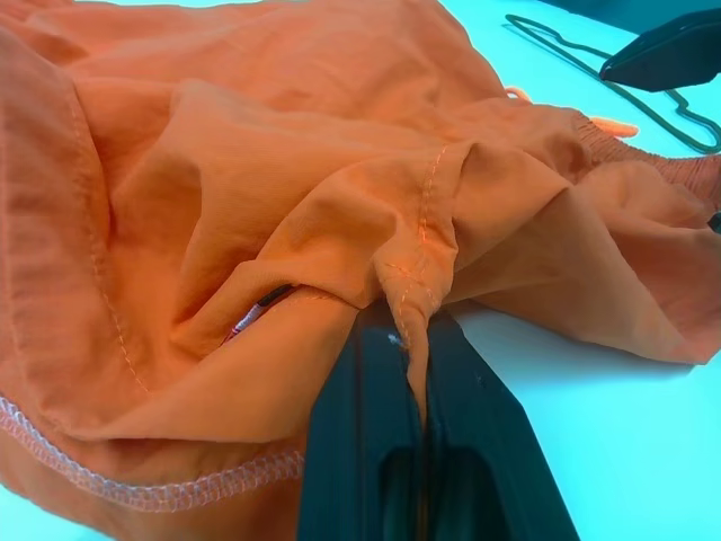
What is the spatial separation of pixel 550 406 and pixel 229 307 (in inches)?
4.06

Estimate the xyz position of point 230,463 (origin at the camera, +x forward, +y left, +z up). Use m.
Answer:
(0.083, 0.024, -0.035)

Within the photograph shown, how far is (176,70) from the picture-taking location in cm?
18.4

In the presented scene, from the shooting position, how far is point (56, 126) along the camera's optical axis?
116 mm

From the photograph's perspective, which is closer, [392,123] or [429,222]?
[429,222]

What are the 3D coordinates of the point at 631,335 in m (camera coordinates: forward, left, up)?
(0.138, -0.086, -0.019)

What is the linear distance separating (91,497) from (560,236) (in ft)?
0.365

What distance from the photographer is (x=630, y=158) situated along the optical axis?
0.210 meters

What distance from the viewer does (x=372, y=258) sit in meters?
0.089

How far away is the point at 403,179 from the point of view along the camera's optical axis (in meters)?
0.092

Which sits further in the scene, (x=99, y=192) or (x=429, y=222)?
(x=99, y=192)

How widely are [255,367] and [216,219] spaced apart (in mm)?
41

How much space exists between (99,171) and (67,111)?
0.058 ft

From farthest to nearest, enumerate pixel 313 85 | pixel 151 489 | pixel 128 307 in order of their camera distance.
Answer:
pixel 313 85
pixel 128 307
pixel 151 489

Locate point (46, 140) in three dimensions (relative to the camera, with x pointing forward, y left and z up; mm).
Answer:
(112, 79, 34)

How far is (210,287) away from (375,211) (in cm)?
5.0

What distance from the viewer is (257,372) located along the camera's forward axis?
0.271 ft

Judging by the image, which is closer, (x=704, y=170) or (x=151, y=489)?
(x=151, y=489)

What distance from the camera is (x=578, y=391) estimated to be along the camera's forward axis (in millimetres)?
144

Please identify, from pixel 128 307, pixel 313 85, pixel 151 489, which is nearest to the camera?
pixel 151 489

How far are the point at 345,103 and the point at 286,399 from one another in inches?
5.46

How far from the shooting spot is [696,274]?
0.510 ft

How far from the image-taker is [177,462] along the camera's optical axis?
83 mm
